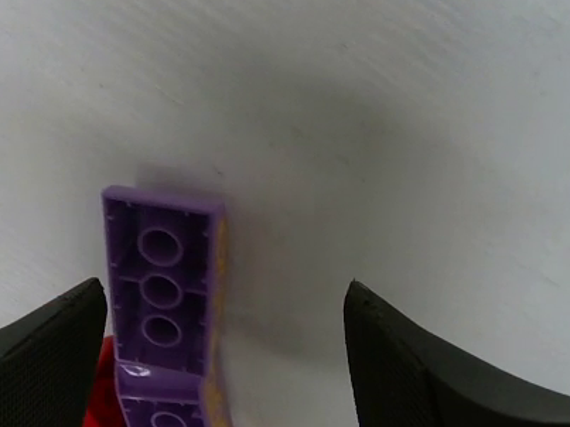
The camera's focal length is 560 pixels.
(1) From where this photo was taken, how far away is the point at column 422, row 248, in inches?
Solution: 6.6
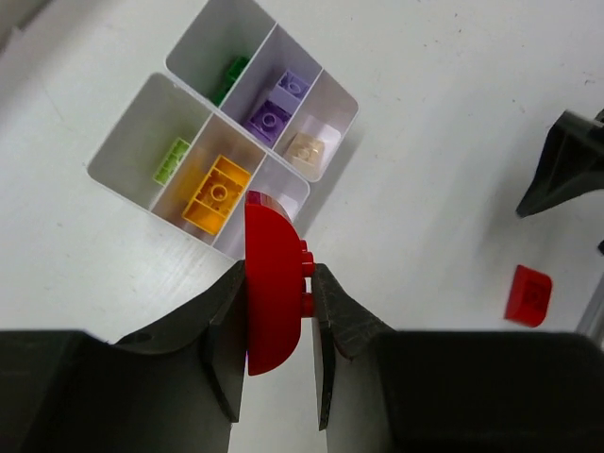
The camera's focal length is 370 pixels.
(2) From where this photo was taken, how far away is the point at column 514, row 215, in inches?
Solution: 16.8
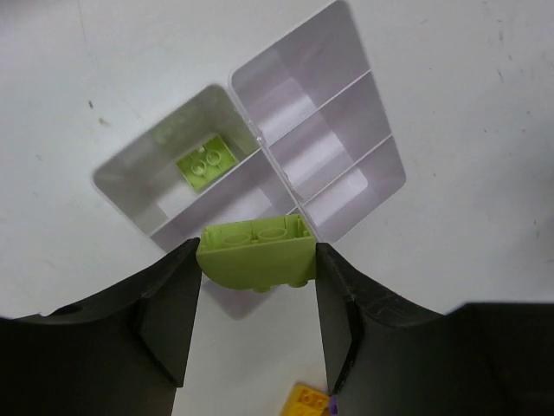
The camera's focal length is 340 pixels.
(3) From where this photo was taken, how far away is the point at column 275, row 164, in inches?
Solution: 9.3
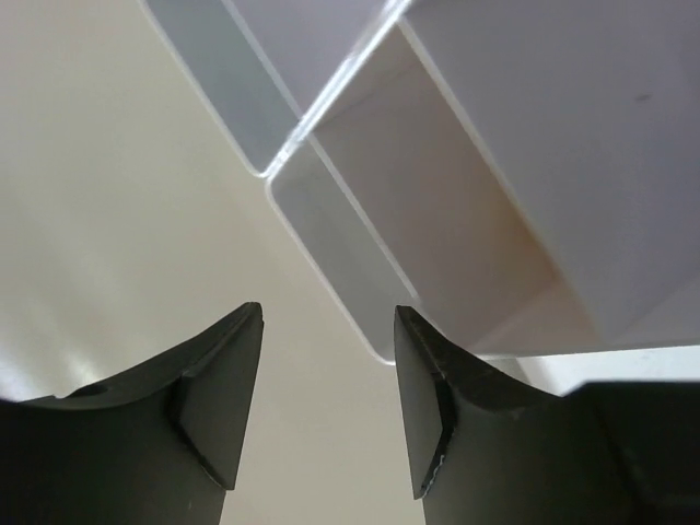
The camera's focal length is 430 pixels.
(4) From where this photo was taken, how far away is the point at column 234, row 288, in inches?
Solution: 16.4
